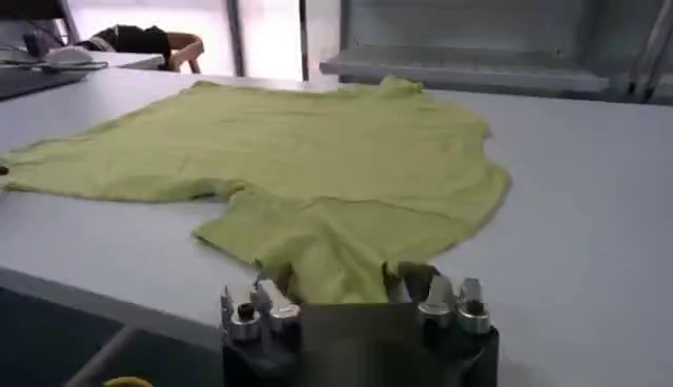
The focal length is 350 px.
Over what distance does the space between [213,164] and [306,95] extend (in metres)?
0.283

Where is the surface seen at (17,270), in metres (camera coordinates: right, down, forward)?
(-0.221, 0.048, 0.235)

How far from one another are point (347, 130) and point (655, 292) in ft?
1.126

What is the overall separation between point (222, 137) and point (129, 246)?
0.713 ft

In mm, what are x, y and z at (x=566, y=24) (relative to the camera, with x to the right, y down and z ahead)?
(832, -646, 1269)

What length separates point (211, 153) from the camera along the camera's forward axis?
1.303 feet

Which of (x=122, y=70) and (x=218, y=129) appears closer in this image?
(x=218, y=129)

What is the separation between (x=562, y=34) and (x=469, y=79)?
502mm

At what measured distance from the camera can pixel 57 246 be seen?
0.256m

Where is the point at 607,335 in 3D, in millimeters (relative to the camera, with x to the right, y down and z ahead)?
(147, 75, 190)

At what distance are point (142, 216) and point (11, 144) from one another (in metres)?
0.285

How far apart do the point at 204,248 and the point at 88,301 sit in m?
0.076

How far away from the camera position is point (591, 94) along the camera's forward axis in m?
1.150

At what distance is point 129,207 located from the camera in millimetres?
302

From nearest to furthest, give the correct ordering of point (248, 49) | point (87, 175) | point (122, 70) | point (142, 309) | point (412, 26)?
1. point (142, 309)
2. point (87, 175)
3. point (122, 70)
4. point (412, 26)
5. point (248, 49)

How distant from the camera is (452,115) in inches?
20.16

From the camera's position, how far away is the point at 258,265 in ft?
0.764

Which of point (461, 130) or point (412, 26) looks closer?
point (461, 130)

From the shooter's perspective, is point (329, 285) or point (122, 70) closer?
point (329, 285)

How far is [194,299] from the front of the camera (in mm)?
213

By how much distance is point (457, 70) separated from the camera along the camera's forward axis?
112.4 centimetres

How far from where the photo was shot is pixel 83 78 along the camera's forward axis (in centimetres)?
74.2

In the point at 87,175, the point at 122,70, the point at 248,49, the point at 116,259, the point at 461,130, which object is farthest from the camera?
the point at 248,49
